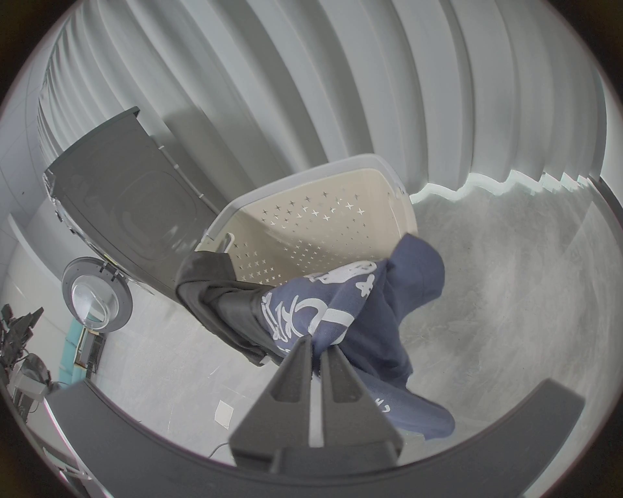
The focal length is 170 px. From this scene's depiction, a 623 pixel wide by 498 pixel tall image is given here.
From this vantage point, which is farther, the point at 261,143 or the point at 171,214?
the point at 261,143

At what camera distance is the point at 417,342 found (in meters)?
0.335

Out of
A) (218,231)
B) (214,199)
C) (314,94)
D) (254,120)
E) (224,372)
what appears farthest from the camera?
(214,199)

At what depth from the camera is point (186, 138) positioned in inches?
21.72

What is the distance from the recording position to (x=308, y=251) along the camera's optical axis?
1.636 ft

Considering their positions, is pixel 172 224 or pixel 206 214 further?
pixel 206 214

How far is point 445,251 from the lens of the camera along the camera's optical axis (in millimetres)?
445

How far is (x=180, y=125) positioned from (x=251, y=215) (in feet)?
2.030

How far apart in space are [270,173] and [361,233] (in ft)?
1.711

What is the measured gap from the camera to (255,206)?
398 mm

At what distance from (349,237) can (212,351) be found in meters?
0.686

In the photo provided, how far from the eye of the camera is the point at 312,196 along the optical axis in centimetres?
35.2

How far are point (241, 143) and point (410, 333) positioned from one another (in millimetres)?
853

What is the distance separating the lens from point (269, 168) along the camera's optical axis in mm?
684

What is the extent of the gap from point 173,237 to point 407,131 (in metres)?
0.874

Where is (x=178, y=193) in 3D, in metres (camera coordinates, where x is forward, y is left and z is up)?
(0.508, 0.498, 0.207)

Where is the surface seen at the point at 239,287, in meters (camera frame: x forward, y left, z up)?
(0.268, 0.122, -0.066)

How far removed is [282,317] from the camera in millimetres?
136

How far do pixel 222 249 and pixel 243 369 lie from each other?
41.6 cm

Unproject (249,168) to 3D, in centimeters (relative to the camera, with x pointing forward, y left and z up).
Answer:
(64.7, 26.4, 33.9)

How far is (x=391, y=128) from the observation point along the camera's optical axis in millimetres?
457

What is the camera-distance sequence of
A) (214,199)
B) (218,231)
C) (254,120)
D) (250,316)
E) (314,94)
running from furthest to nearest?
1. (214,199)
2. (254,120)
3. (314,94)
4. (218,231)
5. (250,316)
